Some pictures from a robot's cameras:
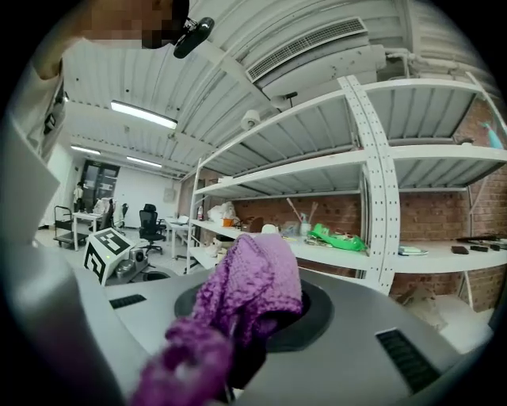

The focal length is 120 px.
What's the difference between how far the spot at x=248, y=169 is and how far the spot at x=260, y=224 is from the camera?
2.7 feet
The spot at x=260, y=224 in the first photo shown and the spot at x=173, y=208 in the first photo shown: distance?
18.1 feet
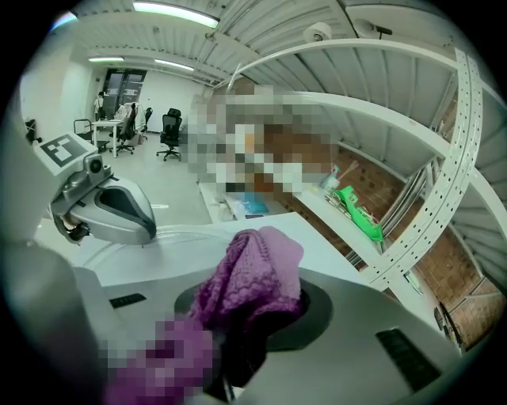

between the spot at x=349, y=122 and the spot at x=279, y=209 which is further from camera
the spot at x=279, y=209
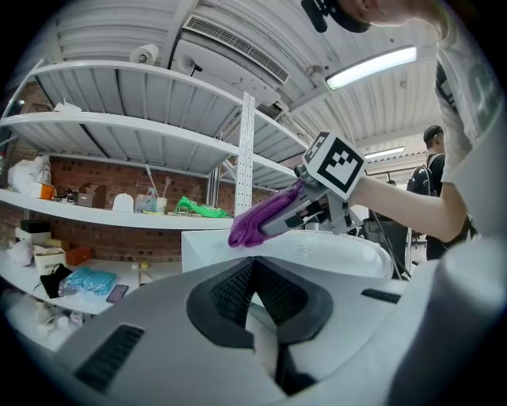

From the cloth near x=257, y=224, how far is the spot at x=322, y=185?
0.4 feet
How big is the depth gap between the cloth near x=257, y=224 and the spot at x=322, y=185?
0.2 feet
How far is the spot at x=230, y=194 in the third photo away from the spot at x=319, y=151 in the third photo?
4.2 feet
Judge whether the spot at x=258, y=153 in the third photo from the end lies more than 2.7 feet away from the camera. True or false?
true
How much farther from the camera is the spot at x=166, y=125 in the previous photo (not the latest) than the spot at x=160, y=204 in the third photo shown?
5.0 feet
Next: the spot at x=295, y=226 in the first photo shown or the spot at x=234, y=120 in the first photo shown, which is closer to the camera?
the spot at x=295, y=226 in the first photo shown
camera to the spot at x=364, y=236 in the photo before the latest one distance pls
1.1 feet
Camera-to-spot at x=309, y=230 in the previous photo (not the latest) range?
0.9 feet
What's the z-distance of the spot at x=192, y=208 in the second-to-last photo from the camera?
5.1 feet
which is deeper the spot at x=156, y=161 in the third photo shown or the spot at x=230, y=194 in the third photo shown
the spot at x=230, y=194 in the third photo shown
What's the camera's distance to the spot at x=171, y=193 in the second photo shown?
5.4 feet
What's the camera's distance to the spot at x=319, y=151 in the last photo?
0.4 feet
